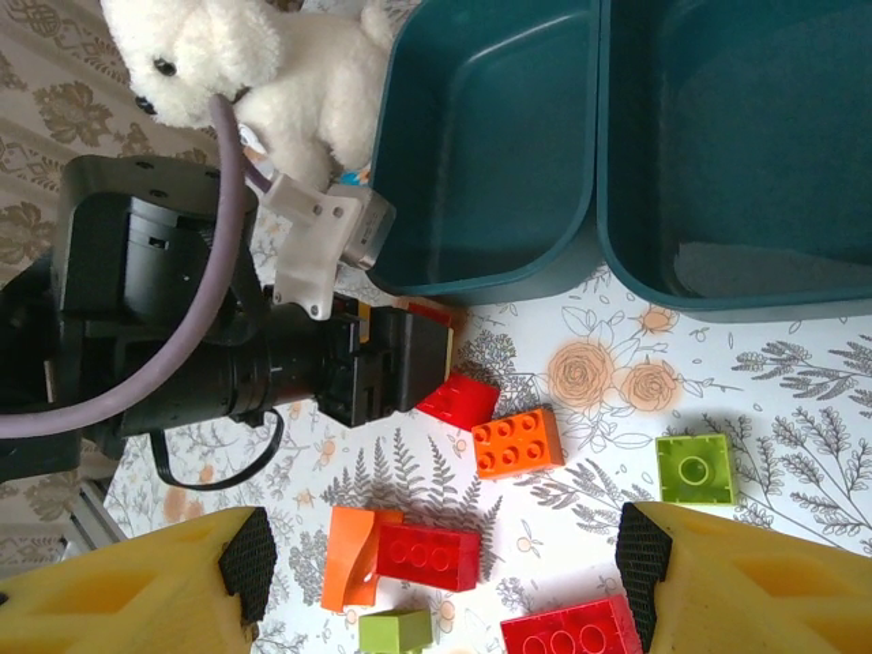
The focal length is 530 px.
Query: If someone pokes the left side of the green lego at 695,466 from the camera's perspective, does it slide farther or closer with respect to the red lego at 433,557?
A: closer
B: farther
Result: B
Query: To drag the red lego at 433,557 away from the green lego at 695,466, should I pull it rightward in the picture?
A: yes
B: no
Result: B
